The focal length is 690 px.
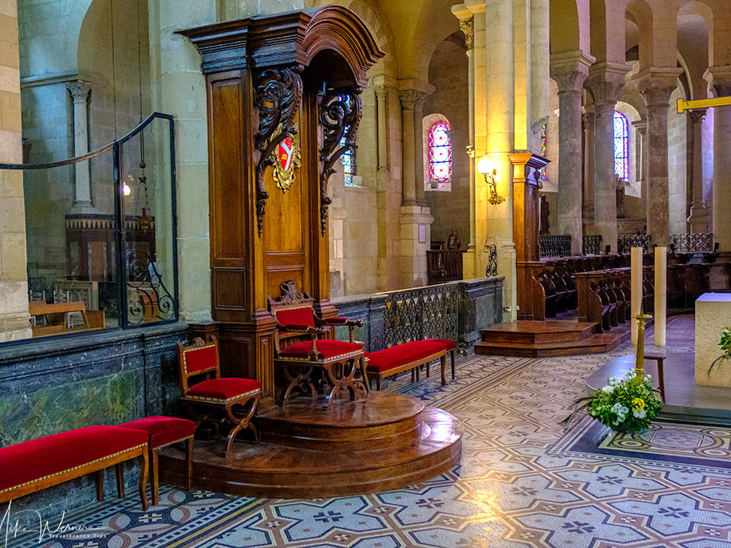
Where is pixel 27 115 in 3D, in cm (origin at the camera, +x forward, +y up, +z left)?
(1289, 290, 620)

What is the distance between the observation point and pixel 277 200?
5.68 m

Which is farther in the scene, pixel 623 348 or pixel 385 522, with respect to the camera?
pixel 623 348

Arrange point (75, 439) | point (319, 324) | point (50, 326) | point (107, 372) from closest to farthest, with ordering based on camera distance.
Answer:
point (75, 439) → point (107, 372) → point (319, 324) → point (50, 326)

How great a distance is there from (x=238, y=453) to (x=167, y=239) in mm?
1775

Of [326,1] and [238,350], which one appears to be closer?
[238,350]

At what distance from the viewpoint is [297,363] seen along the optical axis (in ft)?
17.5

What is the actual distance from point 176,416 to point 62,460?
1.49 metres

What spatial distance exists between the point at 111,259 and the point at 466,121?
13500mm

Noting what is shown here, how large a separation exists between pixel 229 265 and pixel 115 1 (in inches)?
365

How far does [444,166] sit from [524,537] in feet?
64.8

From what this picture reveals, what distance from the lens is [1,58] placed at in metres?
7.34

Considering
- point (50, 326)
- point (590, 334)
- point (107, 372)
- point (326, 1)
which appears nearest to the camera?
point (107, 372)

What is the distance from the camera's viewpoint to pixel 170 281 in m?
5.59

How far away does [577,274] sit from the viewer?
1171cm

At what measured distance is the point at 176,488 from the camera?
4.60 meters

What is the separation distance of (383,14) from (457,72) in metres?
5.57

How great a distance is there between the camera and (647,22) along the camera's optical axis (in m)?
18.6

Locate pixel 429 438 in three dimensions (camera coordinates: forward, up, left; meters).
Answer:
(5.12, -1.22, -0.48)

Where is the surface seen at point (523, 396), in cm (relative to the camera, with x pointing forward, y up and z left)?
(728, -129, -167)

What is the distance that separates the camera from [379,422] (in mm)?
4855

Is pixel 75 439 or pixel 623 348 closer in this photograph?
pixel 75 439

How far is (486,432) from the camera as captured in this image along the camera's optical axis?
232 inches
